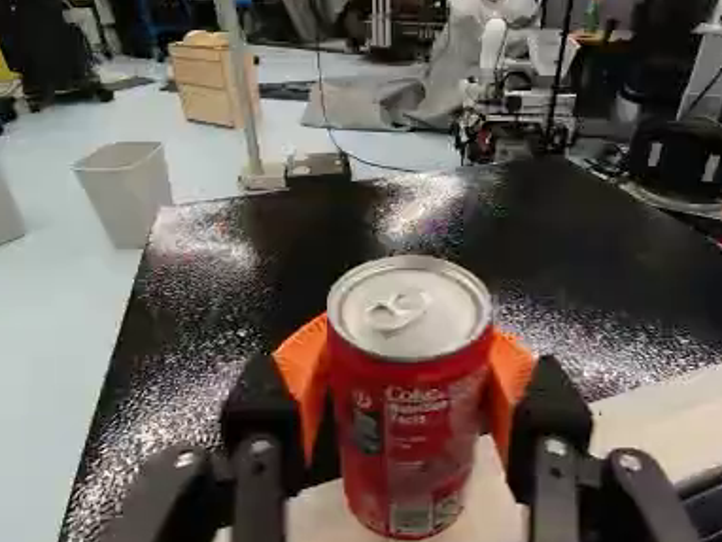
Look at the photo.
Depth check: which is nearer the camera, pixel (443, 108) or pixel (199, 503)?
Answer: pixel (199, 503)
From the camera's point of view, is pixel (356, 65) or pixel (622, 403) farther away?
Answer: pixel (356, 65)
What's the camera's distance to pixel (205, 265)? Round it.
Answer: 38 centimetres
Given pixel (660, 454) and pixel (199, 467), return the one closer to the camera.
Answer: pixel (199, 467)
